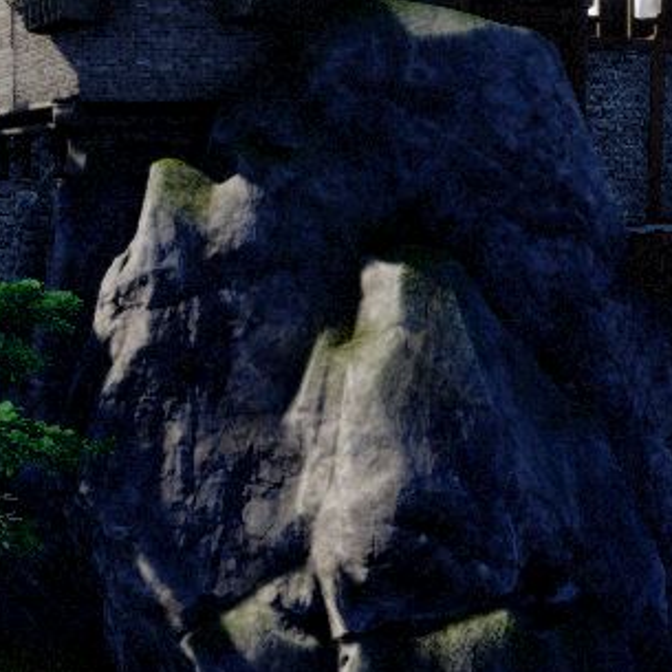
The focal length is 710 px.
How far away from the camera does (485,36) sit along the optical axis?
12.1m

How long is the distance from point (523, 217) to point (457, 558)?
544 cm

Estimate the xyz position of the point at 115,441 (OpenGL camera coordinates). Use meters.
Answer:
(-3.01, -1.42, -9.43)

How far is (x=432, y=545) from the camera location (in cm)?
858

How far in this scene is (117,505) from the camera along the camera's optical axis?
30.4 ft

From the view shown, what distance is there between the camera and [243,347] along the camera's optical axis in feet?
31.4

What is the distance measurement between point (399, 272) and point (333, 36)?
194 inches

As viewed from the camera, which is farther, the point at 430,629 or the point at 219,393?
the point at 219,393

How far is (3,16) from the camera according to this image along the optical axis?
40.5 feet

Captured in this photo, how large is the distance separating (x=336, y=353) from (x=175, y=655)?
413cm

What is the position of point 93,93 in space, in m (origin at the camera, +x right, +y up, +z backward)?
(-4.18, 4.17, -11.26)

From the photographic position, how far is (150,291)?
9860mm

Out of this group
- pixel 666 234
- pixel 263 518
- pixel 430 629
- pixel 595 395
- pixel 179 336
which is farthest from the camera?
pixel 666 234

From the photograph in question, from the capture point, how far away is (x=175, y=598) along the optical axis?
8948 mm

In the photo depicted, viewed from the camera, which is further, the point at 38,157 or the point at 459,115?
the point at 38,157

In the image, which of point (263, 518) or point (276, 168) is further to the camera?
point (276, 168)

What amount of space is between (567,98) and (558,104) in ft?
1.33

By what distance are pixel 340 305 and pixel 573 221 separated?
14.4 feet

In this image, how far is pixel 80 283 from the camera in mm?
11503

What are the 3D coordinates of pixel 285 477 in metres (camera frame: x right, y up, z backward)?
(-0.70, -1.74, -9.25)

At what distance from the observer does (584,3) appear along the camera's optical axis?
1527cm

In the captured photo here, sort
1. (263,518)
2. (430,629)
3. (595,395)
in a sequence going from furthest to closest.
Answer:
1. (595,395)
2. (263,518)
3. (430,629)

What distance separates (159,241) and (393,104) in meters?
4.54
